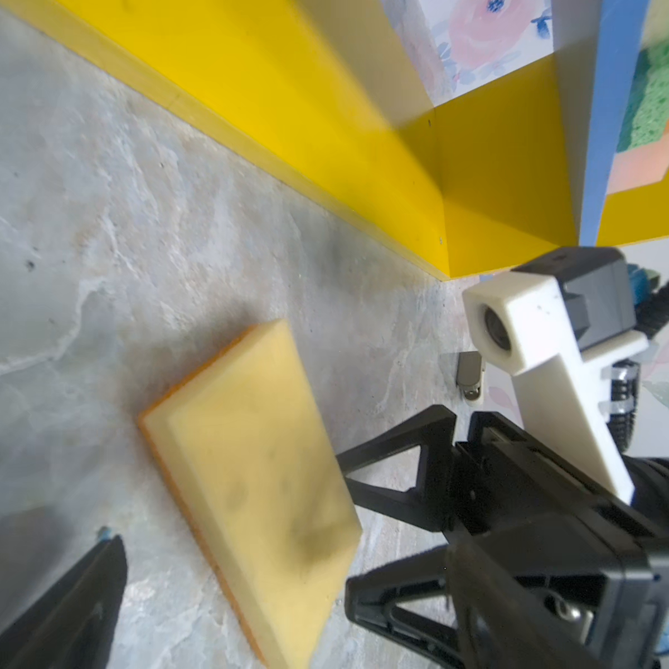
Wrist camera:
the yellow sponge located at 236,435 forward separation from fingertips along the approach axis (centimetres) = 4.0
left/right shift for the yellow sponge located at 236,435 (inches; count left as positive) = 0.6
